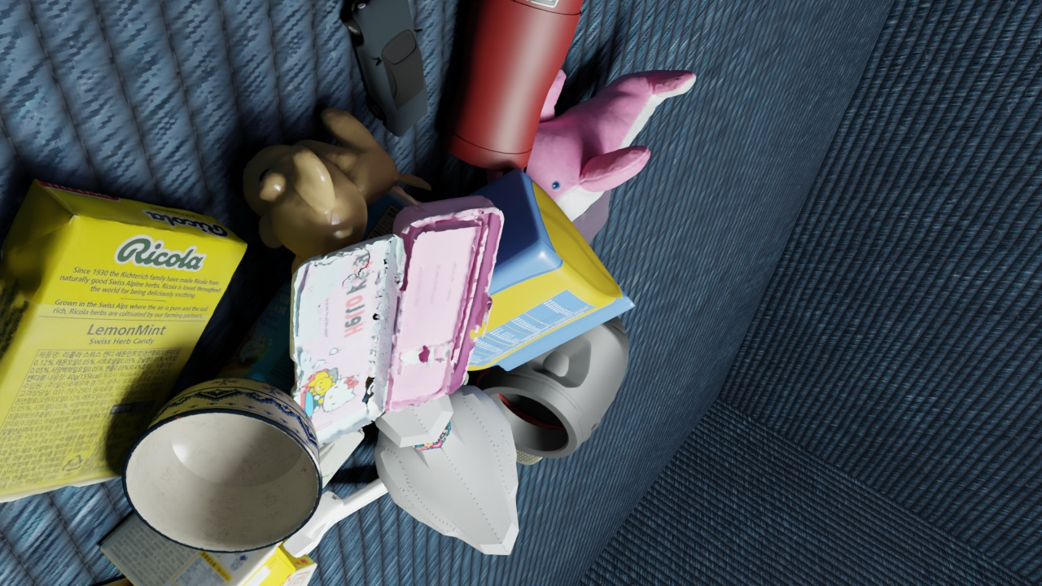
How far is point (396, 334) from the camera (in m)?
0.505
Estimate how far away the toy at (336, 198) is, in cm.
48.5
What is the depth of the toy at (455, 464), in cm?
74.3
